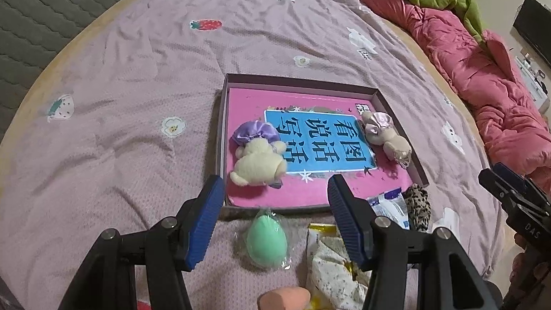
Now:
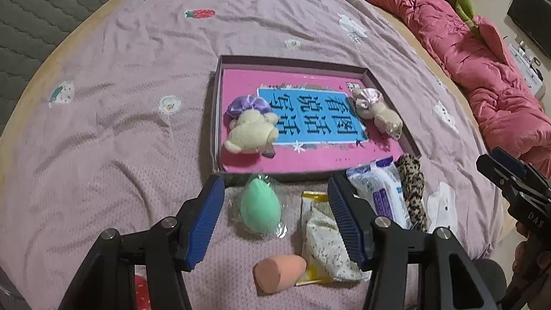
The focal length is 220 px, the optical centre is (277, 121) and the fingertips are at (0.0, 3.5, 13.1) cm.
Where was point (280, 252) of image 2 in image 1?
[285, 284]
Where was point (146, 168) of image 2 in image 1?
[148, 196]
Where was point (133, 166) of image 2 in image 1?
[135, 193]
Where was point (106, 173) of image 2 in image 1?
[107, 199]
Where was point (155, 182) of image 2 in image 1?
[158, 212]
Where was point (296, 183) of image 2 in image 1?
[303, 216]
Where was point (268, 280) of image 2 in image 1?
out of view
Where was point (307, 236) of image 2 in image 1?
[312, 269]
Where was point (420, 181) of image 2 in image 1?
[427, 212]
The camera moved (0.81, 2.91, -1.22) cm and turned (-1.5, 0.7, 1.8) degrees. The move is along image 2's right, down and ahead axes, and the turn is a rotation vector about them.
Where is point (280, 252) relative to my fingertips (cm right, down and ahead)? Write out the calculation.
Match in image 1: (285, 284)
Lens distortion: too large to triangulate
Depth by eye ≈ 20.8 cm
Right of the camera ≈ 0.3 cm
Down from the camera ≈ 14.1 cm
From the fingertips = (right, down, depth) - fingertips = (0.3, 14.1, 20.8) - (0.0, 3.5, 13.1) = (0.3, 10.6, 7.7) cm
Between the fingers? no
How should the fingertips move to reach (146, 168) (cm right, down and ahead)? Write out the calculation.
Match in image 1: (148, 196)
Lens distortion: too large to triangulate
Depth by eye ≈ 22.0 cm
Right of the camera ≈ -15.3 cm
Down from the camera ≈ 5.4 cm
From the fingertips = (right, down, depth) - fingertips = (-15.3, 5.4, 22.0) - (0.0, 3.5, 13.1) = (-15.3, 1.9, 8.9) cm
Between the fingers? no
